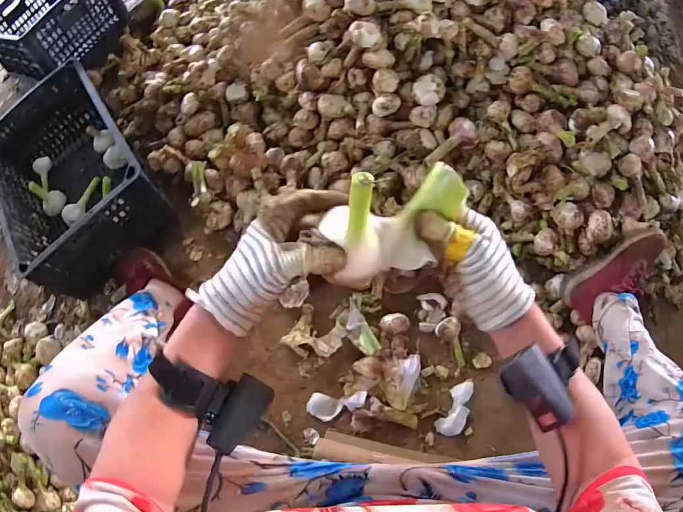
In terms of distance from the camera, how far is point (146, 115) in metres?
0.828

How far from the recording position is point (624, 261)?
0.580m

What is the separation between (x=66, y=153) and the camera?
2.640ft

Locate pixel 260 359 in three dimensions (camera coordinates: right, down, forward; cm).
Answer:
(-14.7, 18.5, 70.6)

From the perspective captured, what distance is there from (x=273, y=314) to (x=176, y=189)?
347mm

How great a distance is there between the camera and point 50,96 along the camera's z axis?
0.755m

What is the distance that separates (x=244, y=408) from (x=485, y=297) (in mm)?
217

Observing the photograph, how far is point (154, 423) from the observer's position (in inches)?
10.35

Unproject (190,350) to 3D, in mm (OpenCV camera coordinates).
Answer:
(-118, 73, 295)

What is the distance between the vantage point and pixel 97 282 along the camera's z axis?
0.718 m

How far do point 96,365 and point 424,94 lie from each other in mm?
664

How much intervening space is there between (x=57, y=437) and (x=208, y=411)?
0.555 ft

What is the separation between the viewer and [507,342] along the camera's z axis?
0.326 metres

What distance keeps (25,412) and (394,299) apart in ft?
2.013

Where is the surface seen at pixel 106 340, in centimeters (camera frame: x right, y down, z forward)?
(-30.3, 10.3, 44.8)

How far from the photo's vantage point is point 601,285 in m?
0.597

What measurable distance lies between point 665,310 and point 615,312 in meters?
0.292

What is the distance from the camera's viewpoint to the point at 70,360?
0.373 metres
